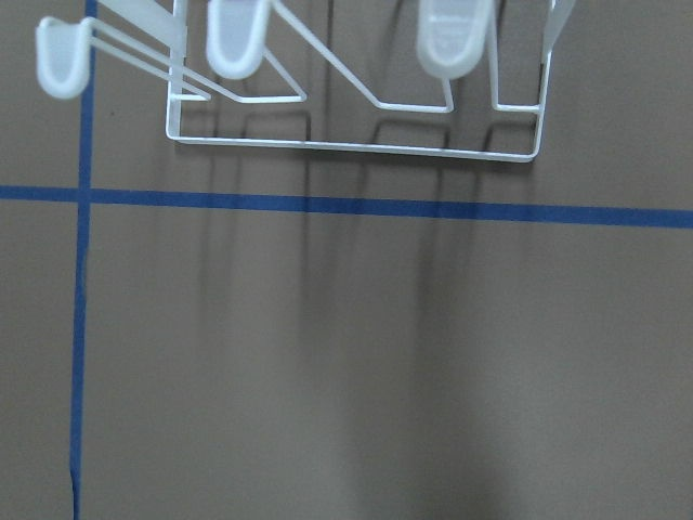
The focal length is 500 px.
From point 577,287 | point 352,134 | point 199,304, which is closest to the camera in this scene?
point 577,287

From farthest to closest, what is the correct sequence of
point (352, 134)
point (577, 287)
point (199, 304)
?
point (199, 304) → point (352, 134) → point (577, 287)

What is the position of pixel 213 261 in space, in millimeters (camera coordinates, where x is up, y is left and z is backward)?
(-2, 89, -332)

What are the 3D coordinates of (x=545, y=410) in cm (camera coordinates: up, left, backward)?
(-8.8, -11.5, -29.1)

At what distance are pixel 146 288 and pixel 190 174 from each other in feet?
0.27

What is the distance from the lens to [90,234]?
1.151 feet

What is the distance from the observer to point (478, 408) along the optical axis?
299mm

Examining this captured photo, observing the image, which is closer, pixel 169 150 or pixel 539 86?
pixel 539 86

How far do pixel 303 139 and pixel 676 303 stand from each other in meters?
0.23

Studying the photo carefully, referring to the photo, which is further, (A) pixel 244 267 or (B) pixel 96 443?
(B) pixel 96 443

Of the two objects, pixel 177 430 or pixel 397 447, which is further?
pixel 177 430

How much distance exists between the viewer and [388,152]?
0.989ft

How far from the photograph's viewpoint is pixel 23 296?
14.35 inches

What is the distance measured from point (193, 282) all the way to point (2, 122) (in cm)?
18.9

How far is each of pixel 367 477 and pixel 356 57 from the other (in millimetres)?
261

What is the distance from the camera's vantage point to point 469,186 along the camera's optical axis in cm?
29.6

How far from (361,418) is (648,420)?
164 millimetres

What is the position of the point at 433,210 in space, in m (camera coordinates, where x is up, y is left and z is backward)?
(0.029, -0.052, -0.301)

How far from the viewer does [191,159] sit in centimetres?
33.3

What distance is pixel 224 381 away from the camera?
333mm

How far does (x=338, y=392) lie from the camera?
1.040 ft

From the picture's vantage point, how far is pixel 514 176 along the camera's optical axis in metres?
0.29

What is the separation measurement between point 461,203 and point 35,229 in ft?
0.98
